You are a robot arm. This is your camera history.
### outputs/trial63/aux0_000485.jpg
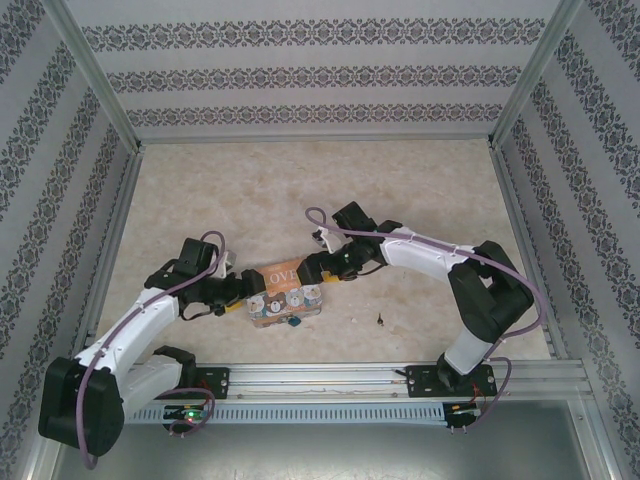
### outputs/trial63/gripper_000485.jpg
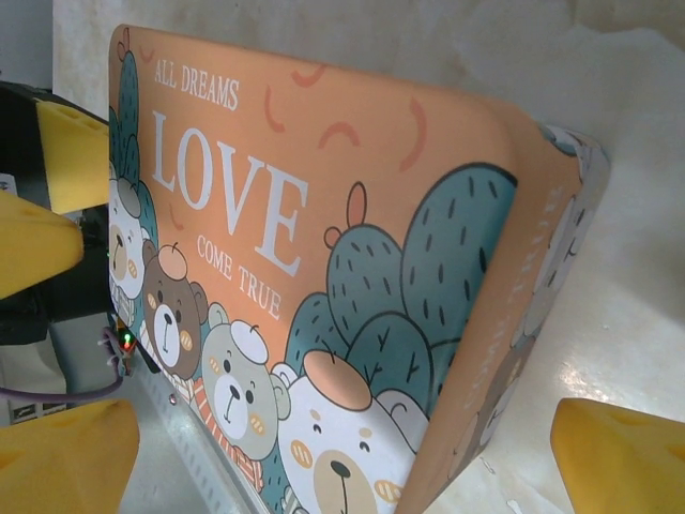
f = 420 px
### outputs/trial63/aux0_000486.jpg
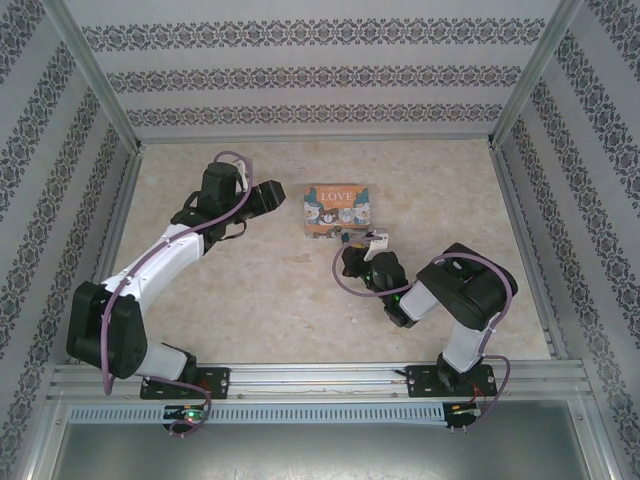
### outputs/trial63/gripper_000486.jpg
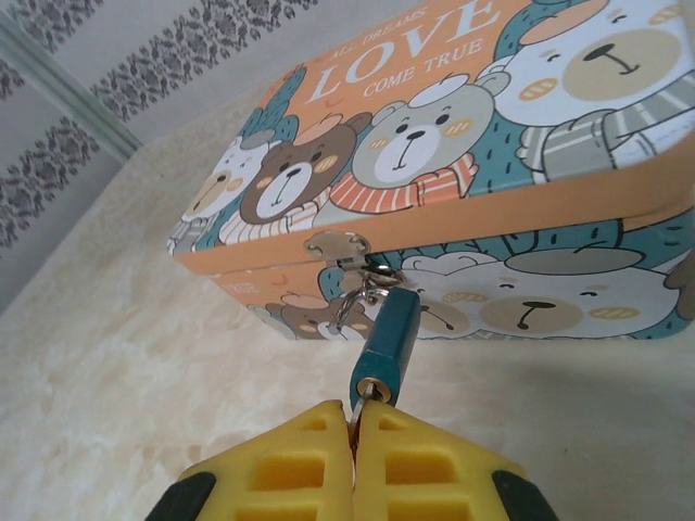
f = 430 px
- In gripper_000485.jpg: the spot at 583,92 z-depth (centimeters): 11.8
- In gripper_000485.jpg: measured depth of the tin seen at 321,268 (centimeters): 9.7
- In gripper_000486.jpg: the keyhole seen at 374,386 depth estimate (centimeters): 9.7
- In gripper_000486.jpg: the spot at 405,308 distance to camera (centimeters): 11.0
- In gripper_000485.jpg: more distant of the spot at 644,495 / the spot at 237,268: spot at 237,268
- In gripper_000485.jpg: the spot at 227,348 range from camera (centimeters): 13.4
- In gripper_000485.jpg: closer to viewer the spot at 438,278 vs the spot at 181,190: spot at 438,278
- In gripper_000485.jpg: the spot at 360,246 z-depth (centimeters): 8.8
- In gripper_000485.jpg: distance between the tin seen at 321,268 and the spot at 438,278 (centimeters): 3.0
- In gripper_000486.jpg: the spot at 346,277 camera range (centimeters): 13.9
